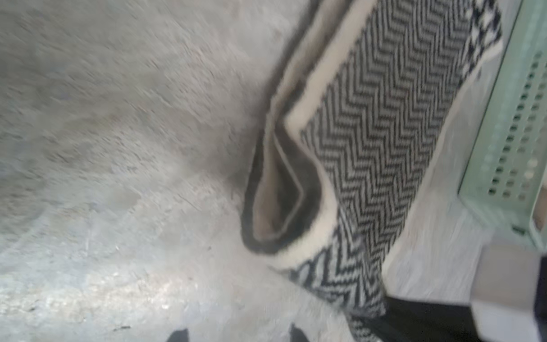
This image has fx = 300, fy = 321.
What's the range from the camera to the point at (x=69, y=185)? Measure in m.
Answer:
0.124 m
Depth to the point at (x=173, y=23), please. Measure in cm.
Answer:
14.2 cm
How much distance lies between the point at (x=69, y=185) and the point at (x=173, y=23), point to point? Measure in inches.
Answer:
3.4 in
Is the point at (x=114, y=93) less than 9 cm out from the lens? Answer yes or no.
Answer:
no
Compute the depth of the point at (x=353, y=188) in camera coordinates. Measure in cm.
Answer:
25.2 cm
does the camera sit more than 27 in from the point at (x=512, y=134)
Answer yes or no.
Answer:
no
